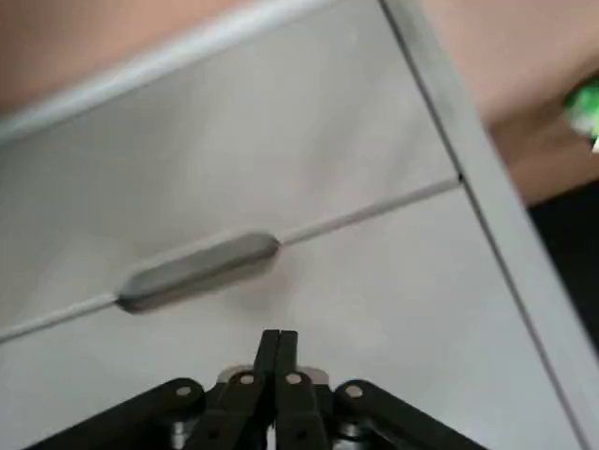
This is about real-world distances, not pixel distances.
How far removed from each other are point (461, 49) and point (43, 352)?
0.42 m

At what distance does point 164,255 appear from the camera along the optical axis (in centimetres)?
21.9

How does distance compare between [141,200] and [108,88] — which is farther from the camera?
[108,88]

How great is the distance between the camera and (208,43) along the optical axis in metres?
0.25

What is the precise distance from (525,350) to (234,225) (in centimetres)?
15.8

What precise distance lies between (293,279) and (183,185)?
93 mm

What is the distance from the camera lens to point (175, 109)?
0.798 feet

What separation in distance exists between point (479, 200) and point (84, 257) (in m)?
0.23

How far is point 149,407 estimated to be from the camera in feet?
0.31

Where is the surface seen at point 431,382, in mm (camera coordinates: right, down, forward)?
(61, 72, 165)

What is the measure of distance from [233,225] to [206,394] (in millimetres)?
118

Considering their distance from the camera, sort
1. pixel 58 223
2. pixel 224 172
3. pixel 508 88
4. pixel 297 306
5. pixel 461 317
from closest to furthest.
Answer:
1. pixel 461 317
2. pixel 297 306
3. pixel 224 172
4. pixel 58 223
5. pixel 508 88

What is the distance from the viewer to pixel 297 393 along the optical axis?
100mm

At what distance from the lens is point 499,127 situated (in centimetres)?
51.9

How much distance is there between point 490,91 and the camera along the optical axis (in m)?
0.43

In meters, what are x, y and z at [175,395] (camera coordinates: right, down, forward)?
(-0.034, 0.047, 0.099)

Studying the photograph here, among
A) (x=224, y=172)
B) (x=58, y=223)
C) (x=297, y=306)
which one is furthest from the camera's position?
(x=58, y=223)

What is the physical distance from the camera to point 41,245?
0.797 feet

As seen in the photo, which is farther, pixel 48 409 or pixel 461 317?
pixel 48 409

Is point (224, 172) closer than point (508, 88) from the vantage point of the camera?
Yes

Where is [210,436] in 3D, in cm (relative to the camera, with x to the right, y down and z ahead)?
(-1.9, 4.5, 7.6)

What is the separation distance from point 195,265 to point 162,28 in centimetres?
16.2

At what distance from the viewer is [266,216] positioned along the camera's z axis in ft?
0.68
